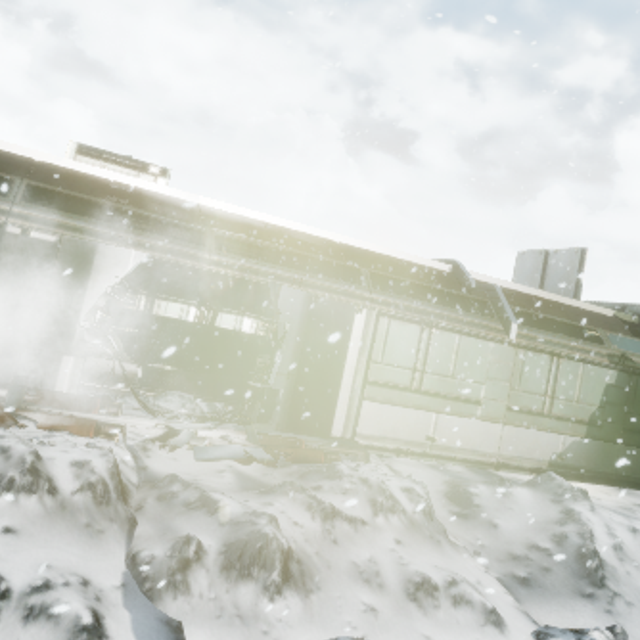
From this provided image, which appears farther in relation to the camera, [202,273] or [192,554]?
[202,273]

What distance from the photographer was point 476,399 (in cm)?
1380

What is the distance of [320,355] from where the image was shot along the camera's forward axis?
40.8 ft

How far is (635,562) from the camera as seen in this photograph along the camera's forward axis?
10.2 meters

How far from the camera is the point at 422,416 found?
13288 mm

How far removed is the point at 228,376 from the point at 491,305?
8.46 metres

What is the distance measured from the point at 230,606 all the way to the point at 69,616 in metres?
1.70

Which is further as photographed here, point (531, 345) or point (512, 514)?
point (531, 345)

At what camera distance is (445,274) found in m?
16.5

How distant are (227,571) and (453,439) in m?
7.83

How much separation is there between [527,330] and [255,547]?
10.2m

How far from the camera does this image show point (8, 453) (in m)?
6.78

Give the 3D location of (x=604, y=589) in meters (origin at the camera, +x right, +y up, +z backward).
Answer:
(4.06, -3.81, -9.28)

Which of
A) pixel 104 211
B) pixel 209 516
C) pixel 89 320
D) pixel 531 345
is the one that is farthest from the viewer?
pixel 104 211

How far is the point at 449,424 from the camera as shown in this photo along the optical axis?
534 inches

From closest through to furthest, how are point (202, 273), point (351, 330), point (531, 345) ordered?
1. point (351, 330)
2. point (531, 345)
3. point (202, 273)

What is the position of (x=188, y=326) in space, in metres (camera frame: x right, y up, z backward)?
(-4.21, -0.15, -19.58)

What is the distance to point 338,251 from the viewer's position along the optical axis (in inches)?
589

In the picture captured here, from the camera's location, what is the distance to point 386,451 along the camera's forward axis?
512 inches

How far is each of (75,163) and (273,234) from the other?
464cm

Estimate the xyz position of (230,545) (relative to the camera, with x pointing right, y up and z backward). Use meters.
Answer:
(-0.99, -2.45, -7.00)

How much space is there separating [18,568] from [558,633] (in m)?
6.40

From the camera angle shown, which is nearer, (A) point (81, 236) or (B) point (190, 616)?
(B) point (190, 616)
